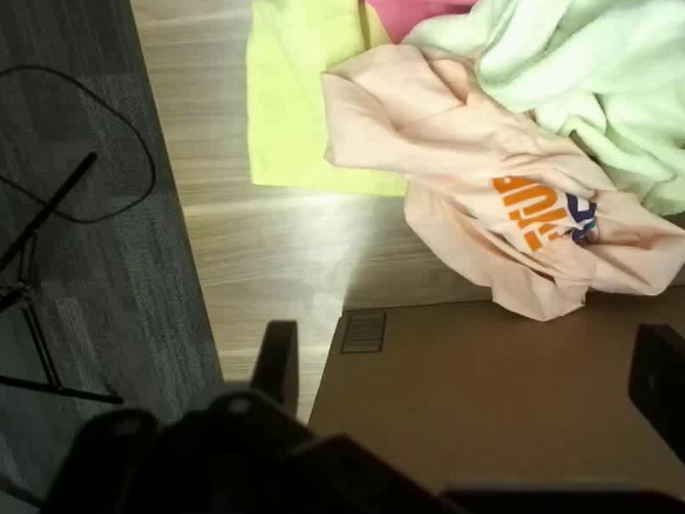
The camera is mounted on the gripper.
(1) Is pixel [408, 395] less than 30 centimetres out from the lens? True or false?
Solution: False
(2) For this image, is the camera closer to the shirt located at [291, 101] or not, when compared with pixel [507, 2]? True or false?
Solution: False
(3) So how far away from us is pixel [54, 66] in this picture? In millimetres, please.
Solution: Approximately 1324 millimetres
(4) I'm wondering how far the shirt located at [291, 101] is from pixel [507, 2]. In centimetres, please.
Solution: Approximately 20.0 centimetres
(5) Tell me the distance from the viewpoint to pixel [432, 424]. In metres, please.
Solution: Approximately 0.449 metres
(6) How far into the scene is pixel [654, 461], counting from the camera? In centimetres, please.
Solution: Approximately 38.0 centimetres
